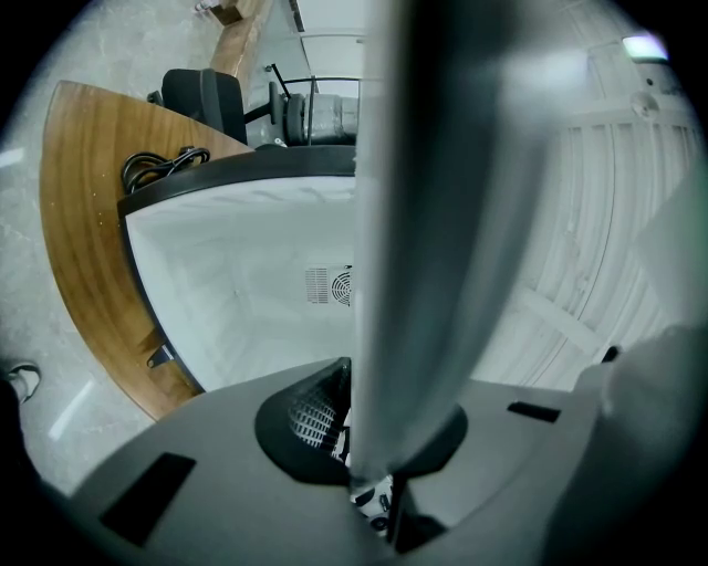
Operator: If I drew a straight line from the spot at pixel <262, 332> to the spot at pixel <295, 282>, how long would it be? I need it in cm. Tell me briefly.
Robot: That's roughly 18.2 cm.
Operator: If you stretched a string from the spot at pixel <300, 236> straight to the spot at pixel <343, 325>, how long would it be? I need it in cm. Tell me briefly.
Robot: ~23.4 cm
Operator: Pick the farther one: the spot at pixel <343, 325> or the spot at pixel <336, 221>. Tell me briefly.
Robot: The spot at pixel <343, 325>.
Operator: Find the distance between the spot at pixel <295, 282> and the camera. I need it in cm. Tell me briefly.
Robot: Maybe 35.1 cm.
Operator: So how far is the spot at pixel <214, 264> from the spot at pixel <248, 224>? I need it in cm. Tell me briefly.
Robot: I get 10.2 cm.
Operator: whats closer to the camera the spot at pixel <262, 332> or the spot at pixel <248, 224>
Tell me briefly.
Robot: I'd say the spot at pixel <248, 224>.
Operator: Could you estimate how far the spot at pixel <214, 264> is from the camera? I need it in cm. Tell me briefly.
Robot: The spot at pixel <214, 264> sits about 25.2 cm away.
